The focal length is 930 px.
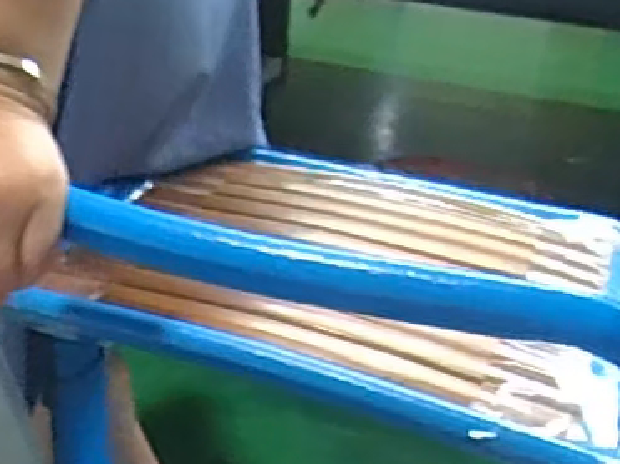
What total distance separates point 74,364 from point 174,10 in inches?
10.39

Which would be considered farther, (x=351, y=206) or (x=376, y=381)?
(x=351, y=206)

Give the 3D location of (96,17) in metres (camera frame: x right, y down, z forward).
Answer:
(-0.129, -0.130, 0.554)

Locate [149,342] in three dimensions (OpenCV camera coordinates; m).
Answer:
(-0.085, 0.059, 0.486)

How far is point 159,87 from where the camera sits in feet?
2.02

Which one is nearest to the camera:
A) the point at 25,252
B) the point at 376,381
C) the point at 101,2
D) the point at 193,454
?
the point at 25,252

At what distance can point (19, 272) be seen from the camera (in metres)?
0.35

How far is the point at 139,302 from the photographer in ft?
1.68

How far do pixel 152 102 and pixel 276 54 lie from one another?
194.0cm

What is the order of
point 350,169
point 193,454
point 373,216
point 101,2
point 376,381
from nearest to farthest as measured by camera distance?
point 376,381
point 101,2
point 373,216
point 350,169
point 193,454

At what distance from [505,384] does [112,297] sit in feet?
0.70

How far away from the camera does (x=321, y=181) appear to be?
694 millimetres

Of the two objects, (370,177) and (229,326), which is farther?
(370,177)

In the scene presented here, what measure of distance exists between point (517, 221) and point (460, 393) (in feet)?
0.70

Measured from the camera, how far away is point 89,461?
0.69m

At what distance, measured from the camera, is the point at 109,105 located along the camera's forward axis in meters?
0.59

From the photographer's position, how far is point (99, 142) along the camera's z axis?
600mm

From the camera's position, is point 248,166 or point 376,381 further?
point 248,166

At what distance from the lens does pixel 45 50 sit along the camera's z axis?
40.9 cm

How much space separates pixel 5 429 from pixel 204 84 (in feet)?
0.92

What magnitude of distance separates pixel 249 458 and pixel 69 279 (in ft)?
2.54

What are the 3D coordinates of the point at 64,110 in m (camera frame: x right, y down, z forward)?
(-0.152, -0.075, 0.566)

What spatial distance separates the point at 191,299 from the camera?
1.699 ft
